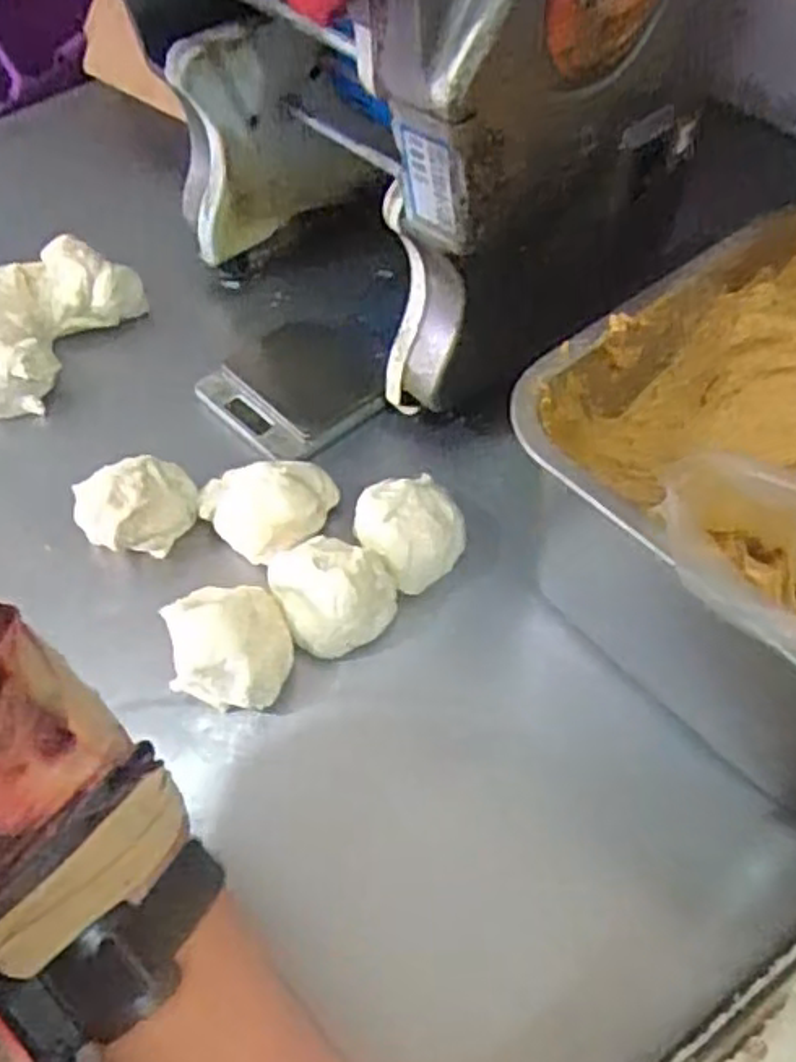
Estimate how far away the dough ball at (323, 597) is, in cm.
54.1
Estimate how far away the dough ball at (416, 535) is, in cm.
56.8
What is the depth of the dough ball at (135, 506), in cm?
58.1
